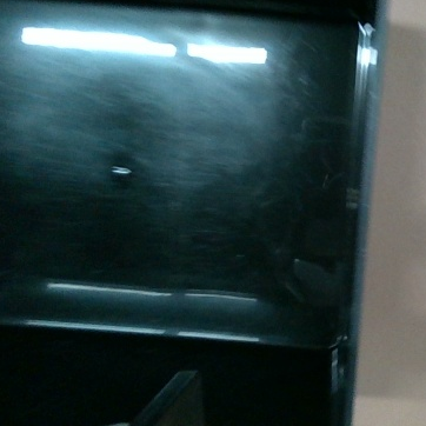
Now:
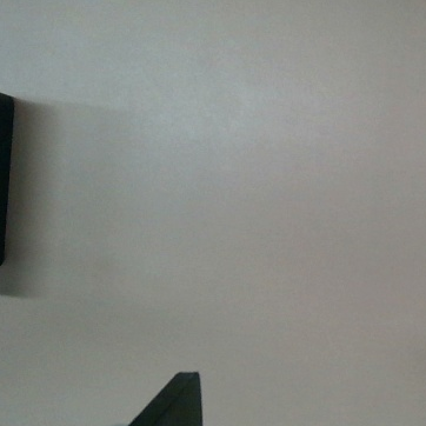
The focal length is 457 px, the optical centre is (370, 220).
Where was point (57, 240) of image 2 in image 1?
out of view
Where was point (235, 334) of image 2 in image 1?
out of view
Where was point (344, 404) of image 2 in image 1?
out of view
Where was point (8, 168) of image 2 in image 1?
out of view
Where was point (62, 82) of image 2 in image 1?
out of view
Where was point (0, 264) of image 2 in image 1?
out of view
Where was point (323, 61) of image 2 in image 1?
out of view
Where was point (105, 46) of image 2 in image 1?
out of view
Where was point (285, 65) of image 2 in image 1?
out of view
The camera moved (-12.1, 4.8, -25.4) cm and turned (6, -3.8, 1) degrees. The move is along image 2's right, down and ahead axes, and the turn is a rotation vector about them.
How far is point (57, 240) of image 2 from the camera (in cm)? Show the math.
Match in image 1: out of view, so can't triangulate
Depth: about 58.0 cm
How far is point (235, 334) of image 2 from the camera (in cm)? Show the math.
Match in image 1: out of view, so can't triangulate
Depth: about 57.9 cm
